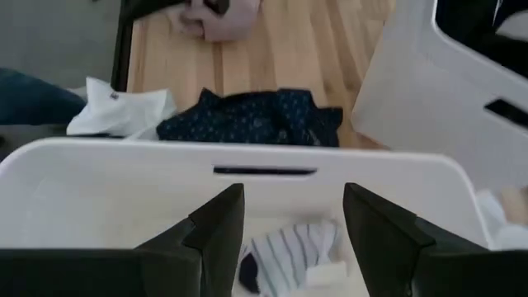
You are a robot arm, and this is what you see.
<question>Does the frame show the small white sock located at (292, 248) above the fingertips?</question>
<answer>No.</answer>
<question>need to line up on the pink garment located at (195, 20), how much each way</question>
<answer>11.8 cm left, then 9.8 cm up.</answer>
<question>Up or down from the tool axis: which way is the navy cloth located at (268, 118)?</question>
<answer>Down.</answer>
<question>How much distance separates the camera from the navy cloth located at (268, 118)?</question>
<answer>36.3 cm.</answer>
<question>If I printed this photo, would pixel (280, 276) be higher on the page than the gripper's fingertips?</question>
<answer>No.</answer>
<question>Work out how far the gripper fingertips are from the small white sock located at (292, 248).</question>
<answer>27.8 cm.</answer>
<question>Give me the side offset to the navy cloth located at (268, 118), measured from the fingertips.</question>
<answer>0.9 cm left.</answer>
